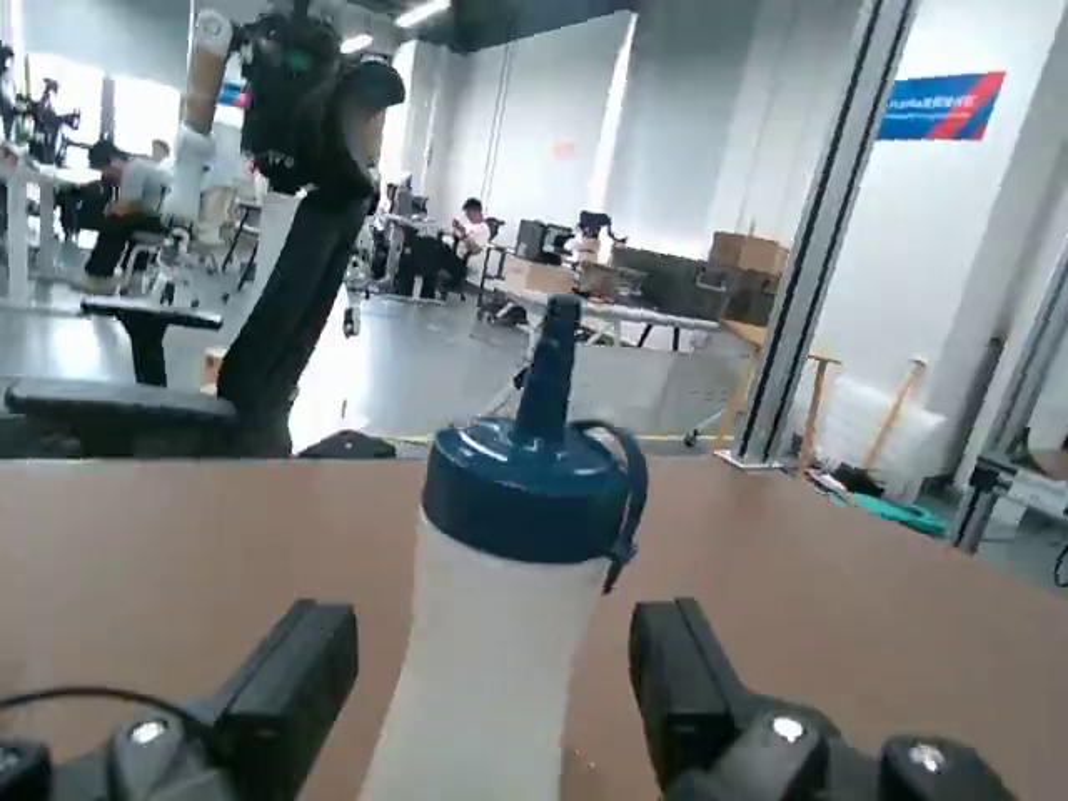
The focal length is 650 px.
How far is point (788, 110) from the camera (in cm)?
409.1
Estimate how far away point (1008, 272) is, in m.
3.081
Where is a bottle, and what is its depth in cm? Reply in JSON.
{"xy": [531, 509], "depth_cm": 14.7}
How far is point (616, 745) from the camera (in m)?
0.291
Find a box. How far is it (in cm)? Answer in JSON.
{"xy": [740, 251], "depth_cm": 284.8}
